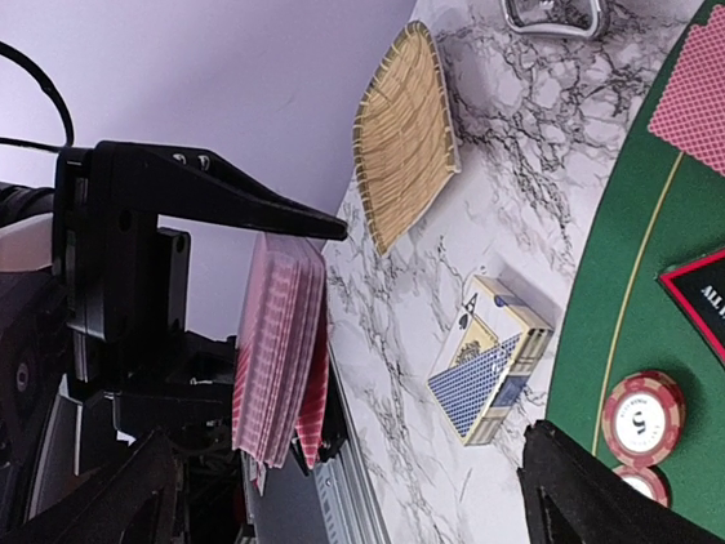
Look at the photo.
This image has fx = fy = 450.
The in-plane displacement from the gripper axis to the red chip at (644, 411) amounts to 13 cm right and 5 cm down.
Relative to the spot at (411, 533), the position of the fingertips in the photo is higher.
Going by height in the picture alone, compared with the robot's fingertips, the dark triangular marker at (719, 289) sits higher.
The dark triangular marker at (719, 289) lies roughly 15 cm from the fingertips.
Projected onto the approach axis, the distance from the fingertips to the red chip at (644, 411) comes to 4 cm.
